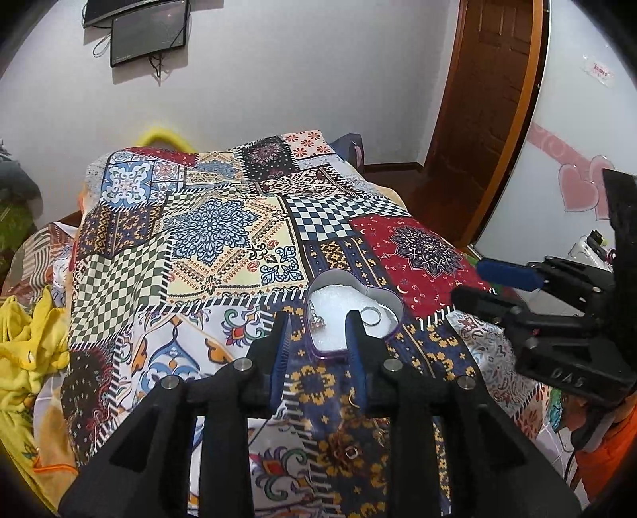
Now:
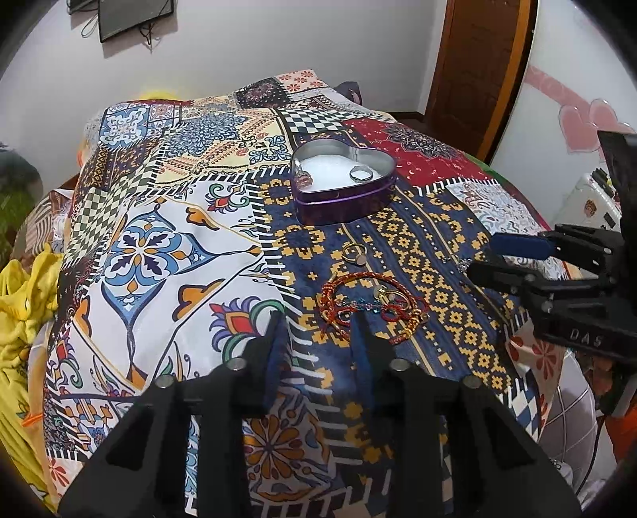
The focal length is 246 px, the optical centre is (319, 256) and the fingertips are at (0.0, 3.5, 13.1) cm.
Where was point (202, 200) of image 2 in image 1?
[219, 331]
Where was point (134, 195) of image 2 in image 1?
[148, 309]
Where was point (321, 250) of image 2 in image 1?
[332, 393]
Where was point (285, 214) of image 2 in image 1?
[298, 352]
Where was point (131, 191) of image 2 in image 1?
[143, 301]
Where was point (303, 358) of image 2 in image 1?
[320, 485]
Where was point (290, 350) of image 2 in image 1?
[311, 482]
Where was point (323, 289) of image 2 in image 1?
[334, 433]
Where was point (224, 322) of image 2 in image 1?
[262, 468]
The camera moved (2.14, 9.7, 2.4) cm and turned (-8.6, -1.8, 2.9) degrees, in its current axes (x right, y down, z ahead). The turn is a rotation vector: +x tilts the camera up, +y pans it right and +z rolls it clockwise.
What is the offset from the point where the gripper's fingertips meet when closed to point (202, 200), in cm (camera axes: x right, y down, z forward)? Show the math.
Match in image 1: (219, 331)
Lens distortion: too large to triangulate
Depth ≈ 20.6 cm
Right of the camera ≈ -10.9 cm
Down from the camera ≈ -5.2 cm
Offset = (right, down, depth) - fingertips = (-10.9, -5.2, 20.6) - (0.0, 3.5, 13.1) = (-10.9, -8.7, 7.5) cm
Would the fingertips close on that exact spot? no
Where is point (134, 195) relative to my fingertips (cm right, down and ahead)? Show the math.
Match in image 1: (148, 309)
Lens distortion: too large to triangulate
Depth ≈ 19.7 cm
Right of the camera ≈ -19.4 cm
Down from the camera ≈ -6.4 cm
Offset = (right, down, depth) - fingertips = (-19.4, -6.4, 19.7) - (0.0, 3.5, 13.1) = (-19.4, -9.9, 6.6) cm
Would the fingertips close on that exact spot? no
